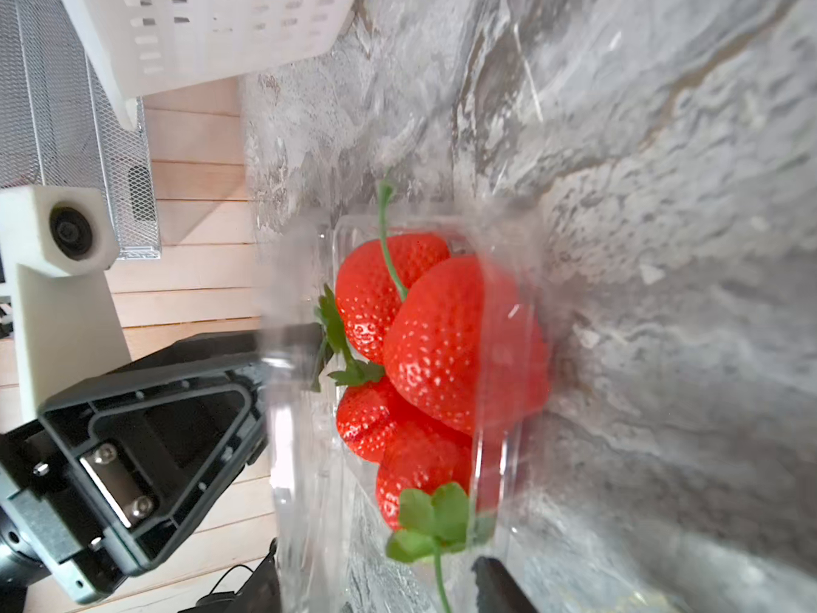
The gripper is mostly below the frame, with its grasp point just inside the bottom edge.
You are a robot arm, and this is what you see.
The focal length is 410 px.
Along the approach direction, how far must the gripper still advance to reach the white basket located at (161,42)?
About 12.7 cm along the axis.

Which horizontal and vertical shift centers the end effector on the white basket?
8.7 cm to the left and 11.8 cm up.

